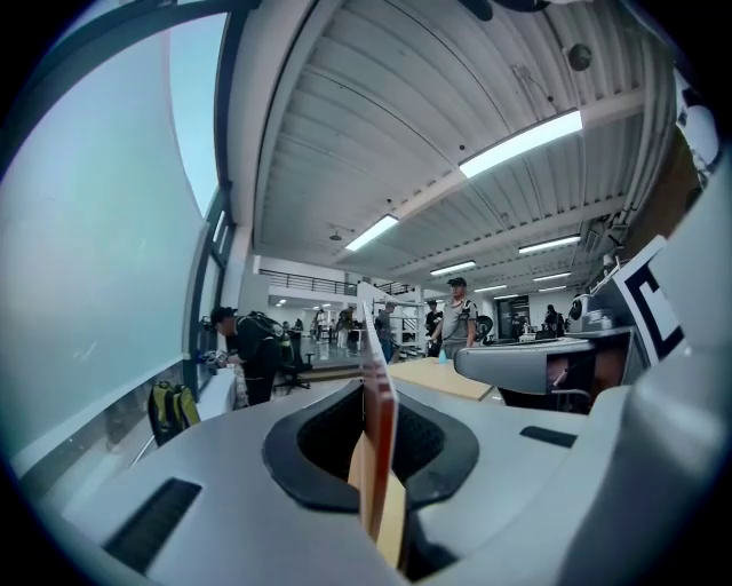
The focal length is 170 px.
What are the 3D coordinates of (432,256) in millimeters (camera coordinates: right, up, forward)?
(1632, 950, 3926)

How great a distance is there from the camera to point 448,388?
963mm

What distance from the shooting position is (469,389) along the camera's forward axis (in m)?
0.905

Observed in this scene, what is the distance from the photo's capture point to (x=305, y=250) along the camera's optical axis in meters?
3.750

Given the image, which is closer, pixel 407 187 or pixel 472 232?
pixel 407 187

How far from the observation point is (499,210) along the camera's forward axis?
6.837 feet

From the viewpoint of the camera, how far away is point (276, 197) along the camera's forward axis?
2.067 metres

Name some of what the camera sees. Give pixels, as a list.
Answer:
- card stand [376, 411]

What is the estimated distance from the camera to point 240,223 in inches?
85.28

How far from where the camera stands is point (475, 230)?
2722mm

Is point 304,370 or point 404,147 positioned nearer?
point 404,147

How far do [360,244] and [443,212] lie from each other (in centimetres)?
139.3

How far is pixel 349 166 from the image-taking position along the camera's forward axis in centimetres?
164.3

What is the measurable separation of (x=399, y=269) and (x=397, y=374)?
3692 millimetres

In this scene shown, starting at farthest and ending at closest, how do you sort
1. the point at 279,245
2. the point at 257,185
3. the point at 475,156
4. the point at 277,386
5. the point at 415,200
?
the point at 279,245, the point at 277,386, the point at 415,200, the point at 257,185, the point at 475,156

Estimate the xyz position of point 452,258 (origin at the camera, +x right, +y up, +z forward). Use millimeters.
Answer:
(1985, 873, 3627)

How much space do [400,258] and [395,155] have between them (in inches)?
109.15

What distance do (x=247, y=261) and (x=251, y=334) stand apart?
166.1cm
